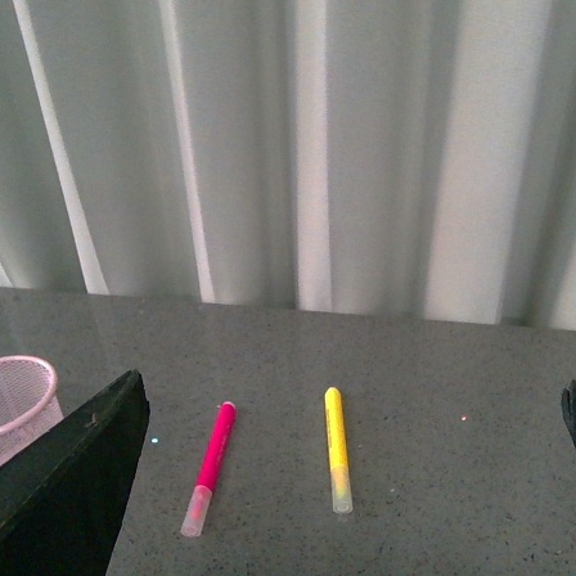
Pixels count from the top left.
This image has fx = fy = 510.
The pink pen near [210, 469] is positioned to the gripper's left.
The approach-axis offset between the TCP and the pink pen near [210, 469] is 8 in.
